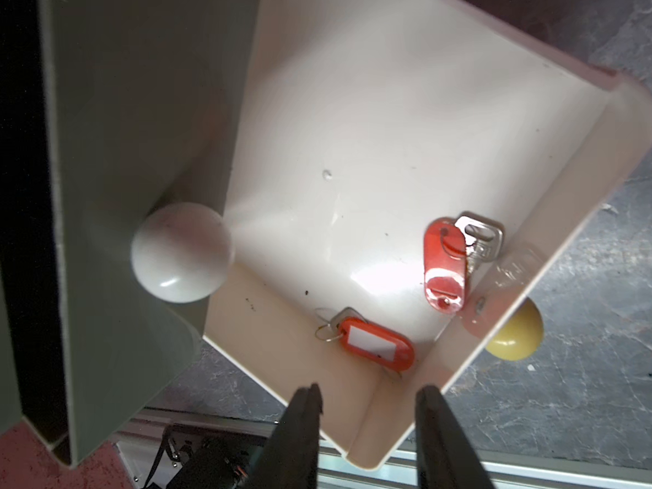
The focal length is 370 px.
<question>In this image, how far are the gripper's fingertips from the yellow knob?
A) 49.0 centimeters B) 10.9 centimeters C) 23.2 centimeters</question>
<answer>B</answer>
